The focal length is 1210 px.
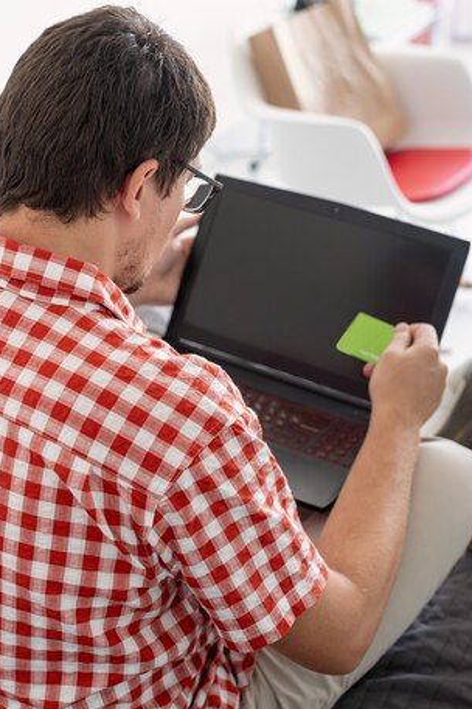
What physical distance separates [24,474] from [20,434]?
1.5 inches

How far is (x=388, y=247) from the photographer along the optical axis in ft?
5.96

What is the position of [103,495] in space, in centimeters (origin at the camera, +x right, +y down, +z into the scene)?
(-12, 13, 111)

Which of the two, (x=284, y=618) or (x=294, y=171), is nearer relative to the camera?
(x=284, y=618)

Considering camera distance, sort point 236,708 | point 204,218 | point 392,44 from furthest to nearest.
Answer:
1. point 392,44
2. point 204,218
3. point 236,708

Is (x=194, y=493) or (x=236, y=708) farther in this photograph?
(x=236, y=708)

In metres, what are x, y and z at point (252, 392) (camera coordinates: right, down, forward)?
(0.03, 0.06, 1.87)

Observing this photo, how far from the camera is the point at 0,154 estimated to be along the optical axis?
3.93 feet

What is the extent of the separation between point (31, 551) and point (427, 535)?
2.08 ft

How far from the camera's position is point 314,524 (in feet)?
5.49

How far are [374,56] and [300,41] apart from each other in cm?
30

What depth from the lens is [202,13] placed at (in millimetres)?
3930

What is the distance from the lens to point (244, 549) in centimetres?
114

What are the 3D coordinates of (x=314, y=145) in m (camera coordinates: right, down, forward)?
(0.21, -0.56, 3.26)

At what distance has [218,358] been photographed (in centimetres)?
191

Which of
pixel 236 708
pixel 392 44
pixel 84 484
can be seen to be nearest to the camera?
pixel 84 484

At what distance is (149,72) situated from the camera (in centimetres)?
118

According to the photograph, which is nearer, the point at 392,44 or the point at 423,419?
the point at 423,419

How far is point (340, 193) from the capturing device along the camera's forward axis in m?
3.28

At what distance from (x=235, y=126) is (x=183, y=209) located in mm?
3186

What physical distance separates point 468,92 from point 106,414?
2.70 m

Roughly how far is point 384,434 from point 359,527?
140mm

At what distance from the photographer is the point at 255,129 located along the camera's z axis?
4551 millimetres
